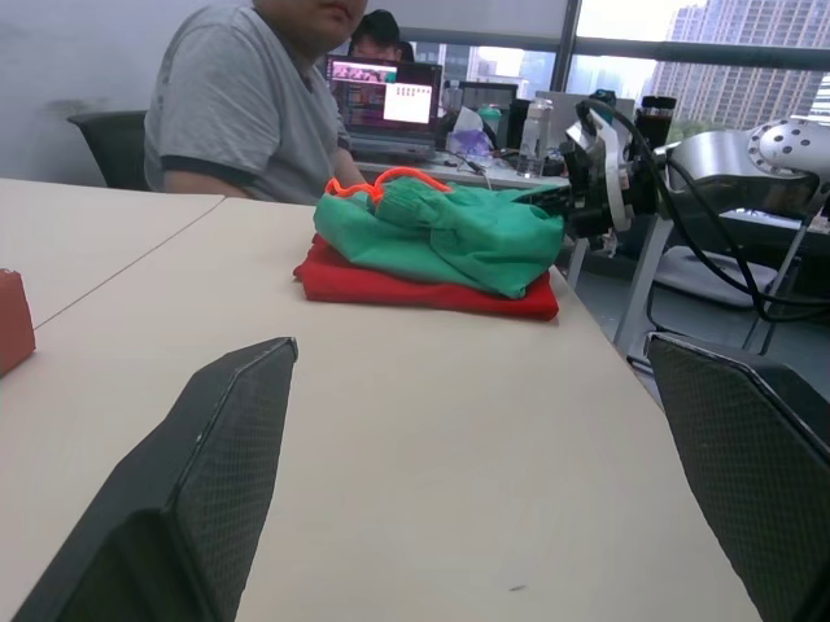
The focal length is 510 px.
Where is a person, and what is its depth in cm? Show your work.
Position in the image: (253, 104)
Opposite edges: (151, 96), (334, 102)
Span in pixels = √((334 − 151)² + (102 − 96)²) = 183 px
True span ≈ 31.5 cm
Distance from the camera = focal length × true span / span in pixels = 510 × 31.5 / 183 = 87.8 cm
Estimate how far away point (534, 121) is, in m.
1.216
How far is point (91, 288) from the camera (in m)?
0.389
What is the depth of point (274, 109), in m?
0.832
